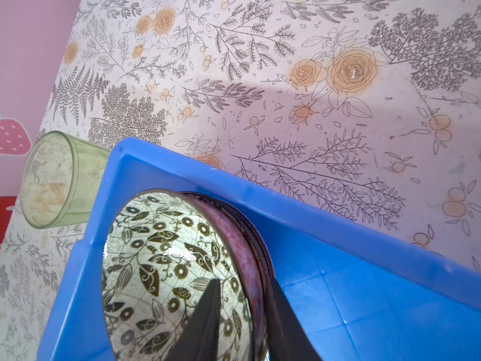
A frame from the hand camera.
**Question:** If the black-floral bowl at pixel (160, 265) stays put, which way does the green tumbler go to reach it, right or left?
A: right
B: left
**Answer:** A: right

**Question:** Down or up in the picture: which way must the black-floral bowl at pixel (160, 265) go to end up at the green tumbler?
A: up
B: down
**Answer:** A: up

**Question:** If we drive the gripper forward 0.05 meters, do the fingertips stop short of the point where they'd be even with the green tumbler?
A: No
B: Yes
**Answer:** B: Yes

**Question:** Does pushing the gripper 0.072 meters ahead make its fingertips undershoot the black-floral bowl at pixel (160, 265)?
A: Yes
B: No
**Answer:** B: No

